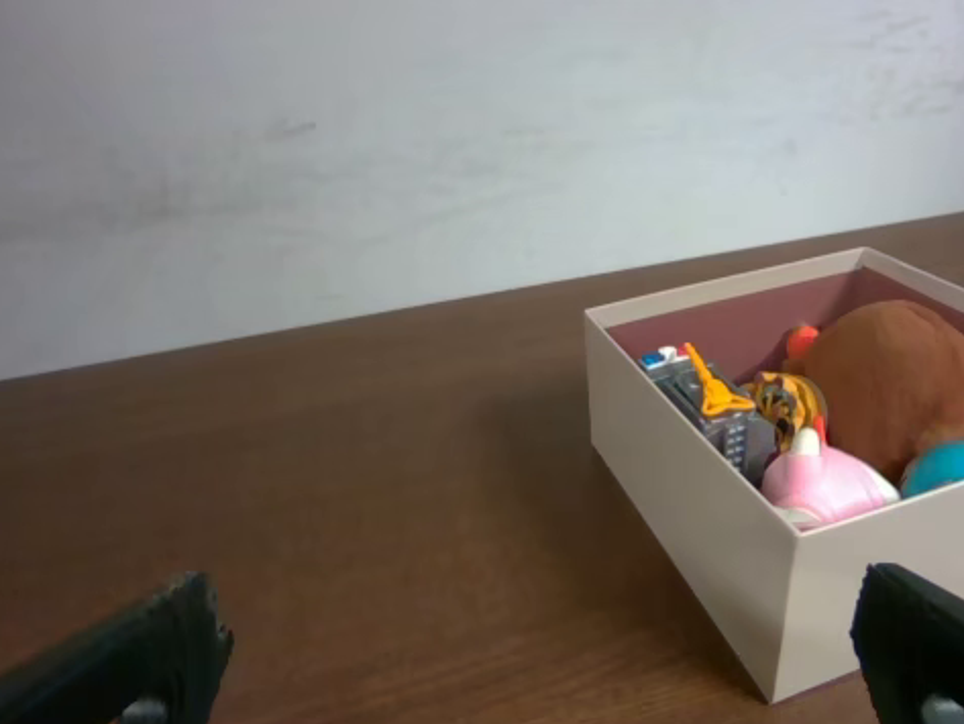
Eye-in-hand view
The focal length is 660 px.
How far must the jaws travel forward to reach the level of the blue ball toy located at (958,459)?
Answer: 17.2 centimeters
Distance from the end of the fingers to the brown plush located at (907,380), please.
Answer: 28.7 centimeters
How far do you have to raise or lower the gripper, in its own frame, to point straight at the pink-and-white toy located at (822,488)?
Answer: down 10.4 centimeters
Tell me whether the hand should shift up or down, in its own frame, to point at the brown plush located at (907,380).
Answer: down
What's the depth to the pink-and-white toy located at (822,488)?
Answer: 29.2 centimeters
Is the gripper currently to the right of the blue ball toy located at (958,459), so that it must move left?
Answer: nope
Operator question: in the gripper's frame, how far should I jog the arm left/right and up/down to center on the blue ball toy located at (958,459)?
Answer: right 18.2 centimeters and down 9.1 centimeters
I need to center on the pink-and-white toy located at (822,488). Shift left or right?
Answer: right
